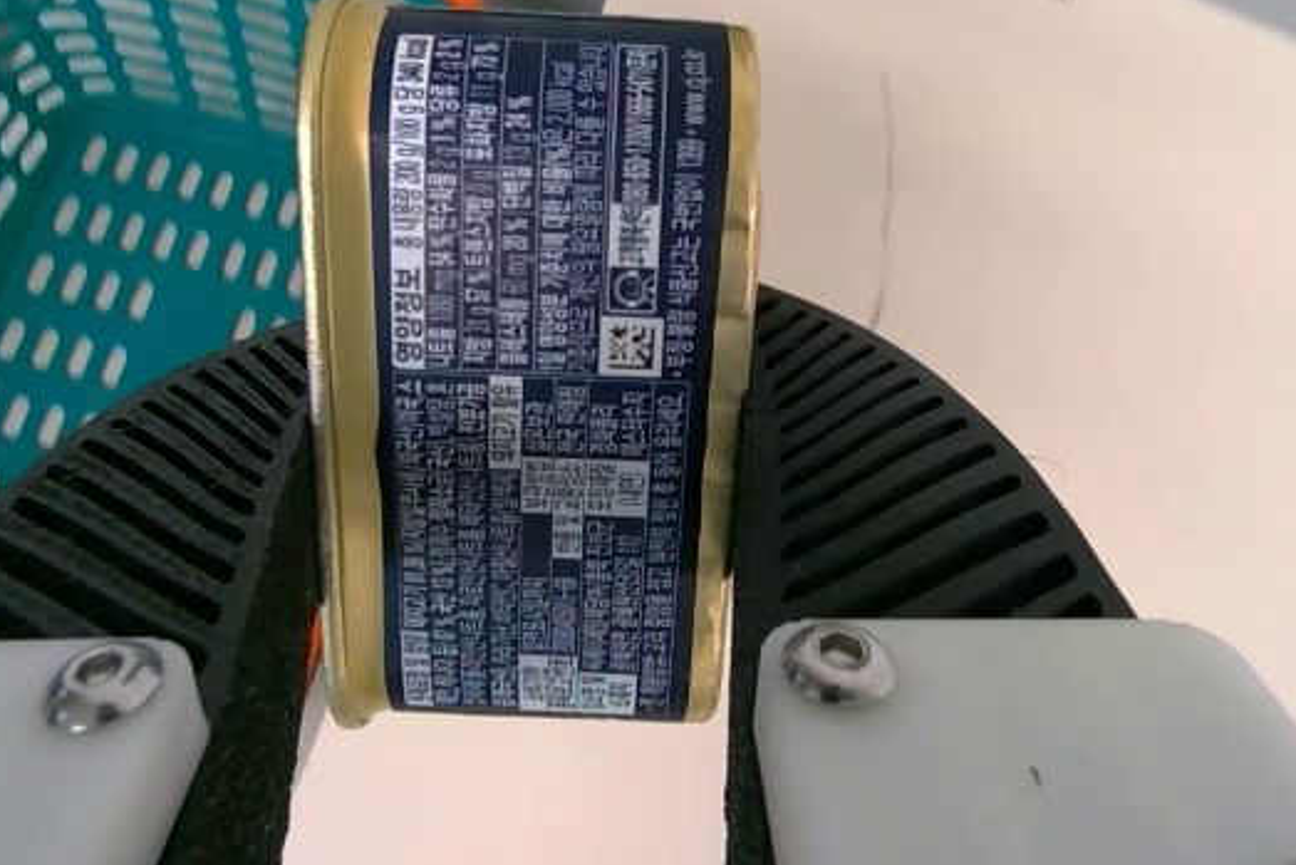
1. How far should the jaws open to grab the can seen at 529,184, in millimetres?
47 mm.
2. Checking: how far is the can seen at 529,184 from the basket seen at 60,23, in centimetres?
46.7 cm.
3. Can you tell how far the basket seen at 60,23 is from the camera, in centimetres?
47.1 cm.
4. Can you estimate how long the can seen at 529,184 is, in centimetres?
8.1 cm.
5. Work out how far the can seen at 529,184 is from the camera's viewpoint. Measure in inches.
4.0 in.
